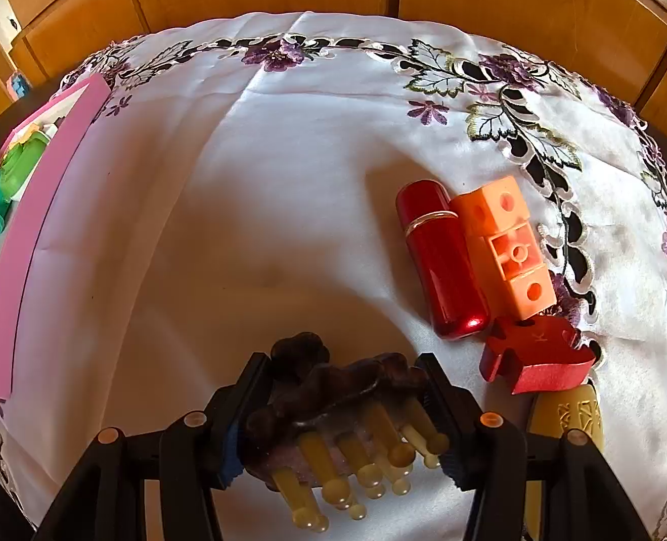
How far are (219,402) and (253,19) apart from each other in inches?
14.98

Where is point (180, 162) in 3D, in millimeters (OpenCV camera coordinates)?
(-97, -69, 172)

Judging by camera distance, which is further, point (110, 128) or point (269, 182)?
point (110, 128)

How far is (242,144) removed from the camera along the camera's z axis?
0.175m

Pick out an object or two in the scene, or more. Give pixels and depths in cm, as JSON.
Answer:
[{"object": "red tube", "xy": [443, 262], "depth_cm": 12.1}, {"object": "cloth", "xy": [248, 177], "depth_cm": 16.4}, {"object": "dark hair clip", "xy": [334, 399], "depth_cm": 8.3}, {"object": "orange block", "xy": [511, 247], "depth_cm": 11.3}]

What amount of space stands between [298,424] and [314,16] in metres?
0.363

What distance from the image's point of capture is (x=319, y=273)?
0.141m

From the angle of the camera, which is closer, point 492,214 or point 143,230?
point 492,214

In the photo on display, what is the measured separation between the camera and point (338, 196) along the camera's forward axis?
15.7 cm

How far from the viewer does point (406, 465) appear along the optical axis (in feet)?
0.243

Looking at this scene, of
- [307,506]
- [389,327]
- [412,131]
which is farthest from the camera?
[412,131]

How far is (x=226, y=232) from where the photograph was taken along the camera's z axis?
0.151 metres

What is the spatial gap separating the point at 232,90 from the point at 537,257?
227 mm

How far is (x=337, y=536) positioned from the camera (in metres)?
0.093

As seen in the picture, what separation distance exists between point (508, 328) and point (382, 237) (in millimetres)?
72

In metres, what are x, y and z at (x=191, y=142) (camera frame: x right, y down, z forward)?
(-0.094, -0.085, 0.178)

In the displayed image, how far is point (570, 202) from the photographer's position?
0.154 meters

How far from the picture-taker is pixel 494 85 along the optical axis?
19.8 centimetres
